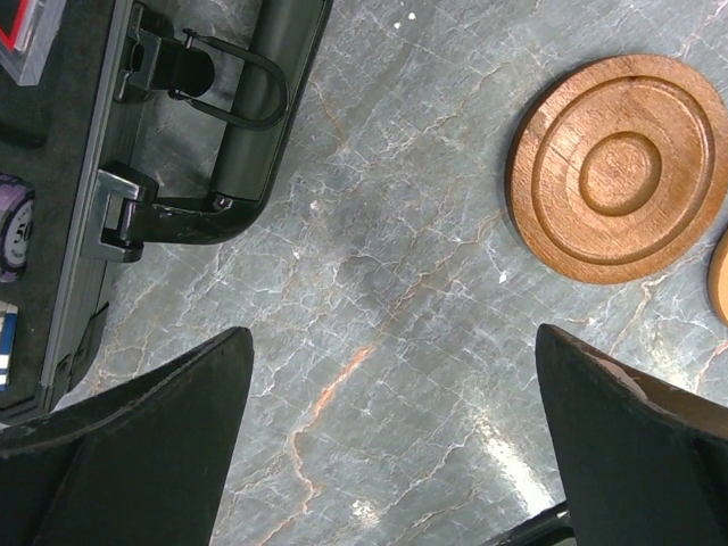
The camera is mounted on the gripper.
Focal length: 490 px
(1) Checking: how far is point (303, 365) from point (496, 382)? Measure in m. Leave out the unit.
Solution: 0.110
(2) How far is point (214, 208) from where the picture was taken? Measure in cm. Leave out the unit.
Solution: 21.4
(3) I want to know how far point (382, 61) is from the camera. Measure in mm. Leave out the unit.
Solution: 219
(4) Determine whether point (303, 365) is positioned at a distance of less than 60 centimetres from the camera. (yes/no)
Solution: yes
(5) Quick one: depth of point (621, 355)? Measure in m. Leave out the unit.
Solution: 0.271
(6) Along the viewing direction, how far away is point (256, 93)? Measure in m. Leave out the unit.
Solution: 0.201
